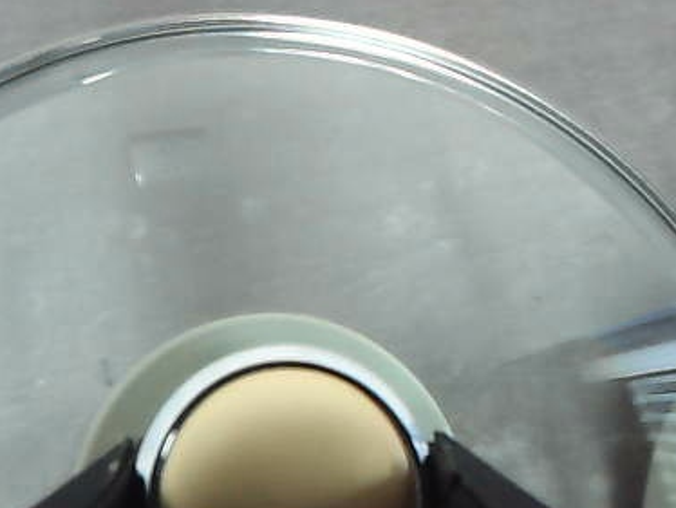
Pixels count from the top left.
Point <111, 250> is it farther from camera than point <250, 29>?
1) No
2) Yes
2
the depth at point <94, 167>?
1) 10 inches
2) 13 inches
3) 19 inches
3
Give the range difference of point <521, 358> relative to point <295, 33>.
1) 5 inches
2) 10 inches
2
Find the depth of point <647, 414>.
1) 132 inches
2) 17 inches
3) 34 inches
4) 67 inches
2
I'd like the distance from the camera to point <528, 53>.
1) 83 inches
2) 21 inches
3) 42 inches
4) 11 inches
2
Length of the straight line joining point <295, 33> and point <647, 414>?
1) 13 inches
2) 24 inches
1
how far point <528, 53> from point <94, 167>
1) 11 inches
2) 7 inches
1
